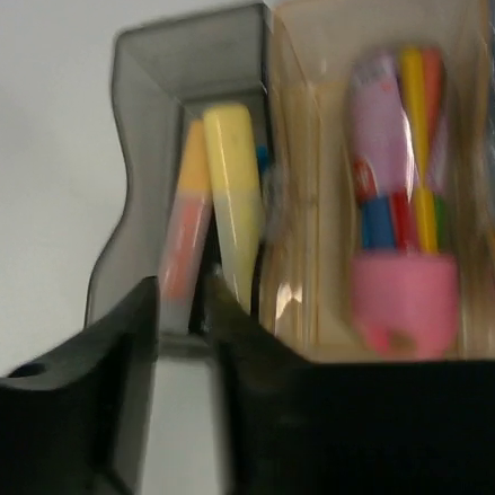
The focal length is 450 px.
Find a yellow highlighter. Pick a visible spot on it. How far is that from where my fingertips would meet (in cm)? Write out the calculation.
Where the fingertips would meet: pixel (181, 285), depth ≈ 14.9 cm
Yellow highlighter: pixel (412, 58), depth ≈ 18.5 cm
Ahead = object depth - fingertip depth = 18.5 - 14.9 = 3.6 cm
Right of the fingertips ≈ 9.5 cm
Down from the fingertips ≈ -9.0 cm
Straight-line distance = √(ahead² + right² + down²) = √(3.6² + 9.5² + (-9.0)²) = 13.6 cm
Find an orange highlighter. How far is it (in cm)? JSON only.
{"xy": [191, 212], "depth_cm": 24.1}
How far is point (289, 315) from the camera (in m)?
0.216
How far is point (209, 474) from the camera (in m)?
0.227
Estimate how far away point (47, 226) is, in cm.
30.4
